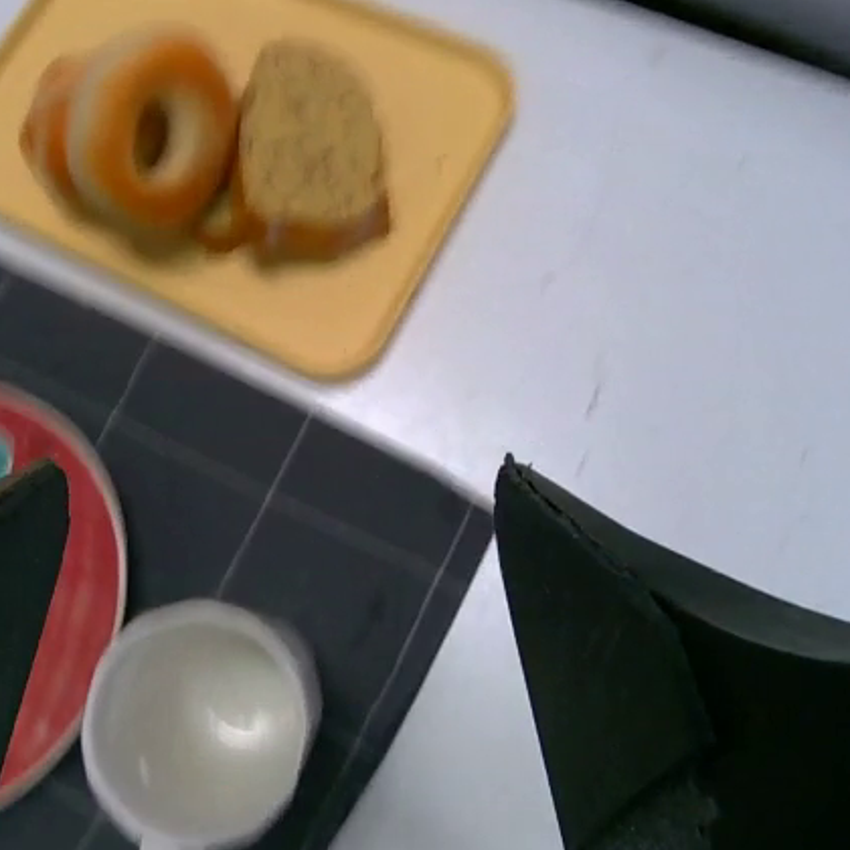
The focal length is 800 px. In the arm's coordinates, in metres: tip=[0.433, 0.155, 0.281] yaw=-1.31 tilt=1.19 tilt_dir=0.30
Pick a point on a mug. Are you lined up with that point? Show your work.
Mug: at (203, 705)
Where the gripper would land if lowered straight down: (357, 580)
Error right in the image ≈ -0.057 m
Error up in the image ≈ -0.053 m
Image right, in the arm's axes = (cos(yaw), sin(yaw)) = (cos(-1.31), sin(-1.31)) = (0.258, -0.966)
Image up, in the arm's axes = (-sin(yaw), cos(yaw)) = (0.966, 0.258)
Move = error right × image right + error up × image up = -0.057 × (0.258, -0.966) + (-0.053) × (0.966, 0.258) = (-0.066, 0.041) m
Goal = tip + move = (0.433, 0.155) + (-0.066, 0.041) = (0.367, 0.196) m
Distance to move = √((-0.066)² + 0.041²) = 0.078 m
Lined up (within 0.02 m)? 0.078 ≥ 0.02, so no
